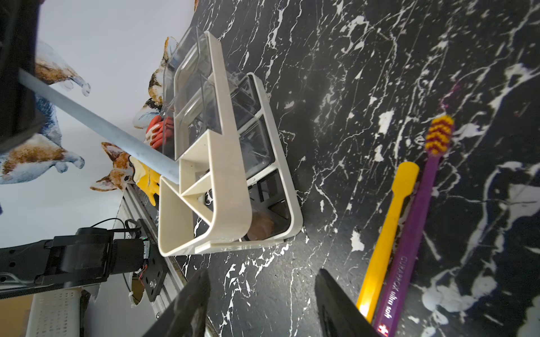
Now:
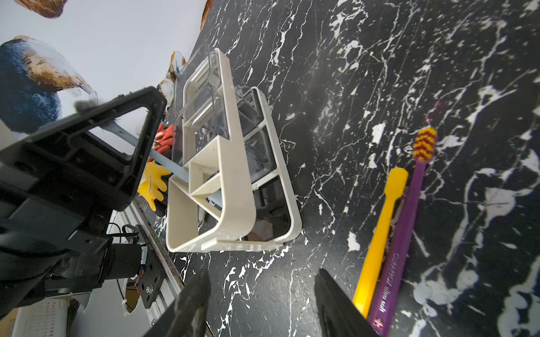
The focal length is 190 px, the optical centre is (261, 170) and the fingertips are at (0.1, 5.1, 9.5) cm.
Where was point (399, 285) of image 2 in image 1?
[407, 290]
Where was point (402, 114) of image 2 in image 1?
[413, 100]
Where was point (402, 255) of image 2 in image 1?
[410, 257]
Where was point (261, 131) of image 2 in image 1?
[258, 122]
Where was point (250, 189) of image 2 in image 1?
[244, 187]
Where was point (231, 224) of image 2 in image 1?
[224, 227]
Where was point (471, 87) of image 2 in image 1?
[496, 66]
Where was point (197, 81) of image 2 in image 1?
[188, 68]
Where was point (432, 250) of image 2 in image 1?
[444, 253]
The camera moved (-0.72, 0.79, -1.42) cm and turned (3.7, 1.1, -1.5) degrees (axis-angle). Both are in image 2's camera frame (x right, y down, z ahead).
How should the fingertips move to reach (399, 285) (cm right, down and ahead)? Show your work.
Same point in image 1: (407, 290)
Lens distortion: small
With the camera's turn undone = (407, 290) rotated by (-3.7, -1.1, 1.5) degrees = (404, 310)
Shift in y = 310 - 285 = 25 px
Pixels from centre = 310 - 170 = 140 px
Depth = (focal length * move down - pixels from centre * move ahead) / shift = (190 * 0.79 - 140 * (-1.42)) / 25 = (150.1 - (-198.8)) / 25 = 348.9 / 25 = 14.0 cm
Right of the camera: about 10.3 cm
Down from the camera: about 8.0 cm
From the fingertips = (right, down, depth) - fingertips = (10.3, 8.0, 14.0) - (0.1, 5.1, 9.5) = (10.2, 2.9, 4.5) cm
If I closed now, would that point be between the fingertips? no
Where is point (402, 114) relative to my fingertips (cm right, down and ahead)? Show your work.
Same point in image 1: (413, 100)
Lens distortion: small
With the camera's turn undone = (413, 100) rotated by (-3.7, -1.1, 1.5) degrees = (406, 118)
Shift in x = 406 - 402 = 4 px, too small to triangulate
Depth by eye: about 17.7 cm
Right of the camera: about 13.2 cm
Down from the camera: about -4.9 cm
From the fingertips = (right, down, depth) - fingertips = (13.2, -4.9, 17.7) - (0.1, 5.1, 9.5) = (13.1, -10.0, 8.2) cm
If I closed now, would that point be between the fingertips? no
